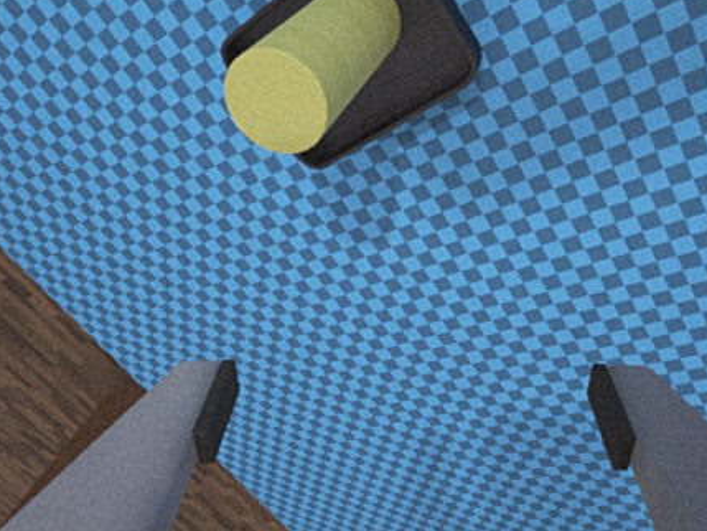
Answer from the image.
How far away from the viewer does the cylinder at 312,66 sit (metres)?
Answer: 0.183 metres.
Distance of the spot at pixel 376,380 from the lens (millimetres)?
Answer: 402 millimetres.
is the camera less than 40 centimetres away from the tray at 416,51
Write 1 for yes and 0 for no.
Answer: 1
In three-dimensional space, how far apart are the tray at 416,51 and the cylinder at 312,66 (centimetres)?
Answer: 8.9 centimetres.
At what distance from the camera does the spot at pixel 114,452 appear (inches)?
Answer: 3.1 inches.
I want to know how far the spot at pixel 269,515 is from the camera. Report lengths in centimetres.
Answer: 226.8 centimetres.
